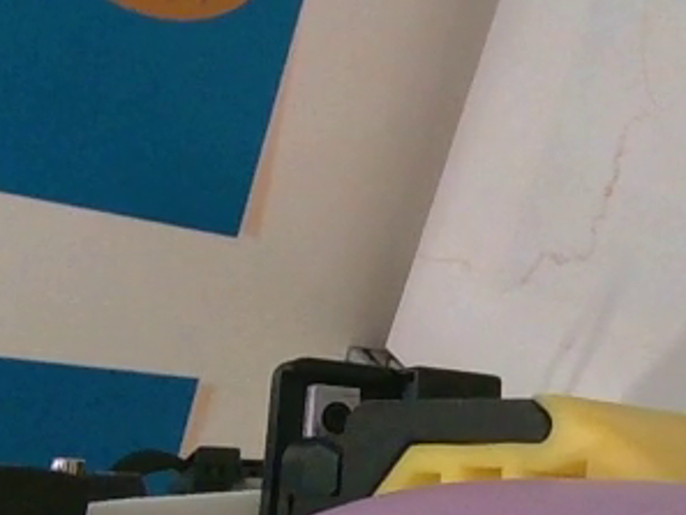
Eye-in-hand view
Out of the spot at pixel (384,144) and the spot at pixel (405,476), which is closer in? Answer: spot at pixel (405,476)
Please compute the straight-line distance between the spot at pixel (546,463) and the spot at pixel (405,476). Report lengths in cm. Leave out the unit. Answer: 2.5
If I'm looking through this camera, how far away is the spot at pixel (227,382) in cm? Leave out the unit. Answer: 77.3
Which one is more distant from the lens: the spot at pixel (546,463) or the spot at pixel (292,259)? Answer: spot at pixel (292,259)
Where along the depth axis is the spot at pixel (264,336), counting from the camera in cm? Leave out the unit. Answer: 77.1
